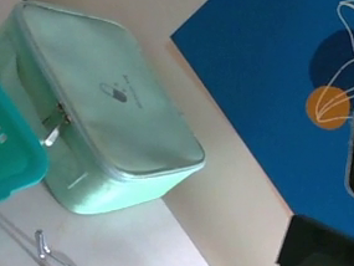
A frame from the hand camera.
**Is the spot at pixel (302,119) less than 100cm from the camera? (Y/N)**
Y.

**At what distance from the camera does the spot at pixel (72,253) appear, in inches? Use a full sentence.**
From the viewpoint of this photo, the spot at pixel (72,253) is 21.2in away.

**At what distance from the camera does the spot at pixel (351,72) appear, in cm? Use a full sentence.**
The spot at pixel (351,72) lies at roughly 65.4cm from the camera.

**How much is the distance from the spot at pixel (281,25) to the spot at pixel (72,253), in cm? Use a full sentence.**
distance from the spot at pixel (281,25) to the spot at pixel (72,253) is roughly 41.1cm

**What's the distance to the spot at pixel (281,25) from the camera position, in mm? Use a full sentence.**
The camera is separated from the spot at pixel (281,25) by 690mm.

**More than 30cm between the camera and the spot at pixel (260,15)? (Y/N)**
Y.

